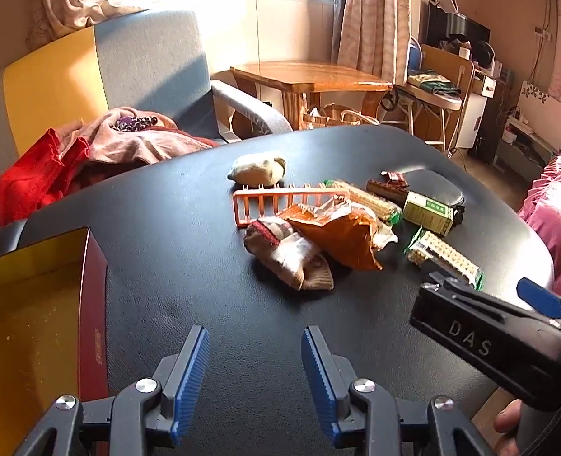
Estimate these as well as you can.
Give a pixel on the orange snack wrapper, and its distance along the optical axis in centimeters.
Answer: [342, 232], 27.2 cm
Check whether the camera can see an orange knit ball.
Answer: no
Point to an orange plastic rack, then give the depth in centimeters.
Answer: [278, 205], 34.0 cm
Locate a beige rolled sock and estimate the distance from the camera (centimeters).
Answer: [260, 169], 37.8 cm
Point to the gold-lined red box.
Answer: [92, 313]
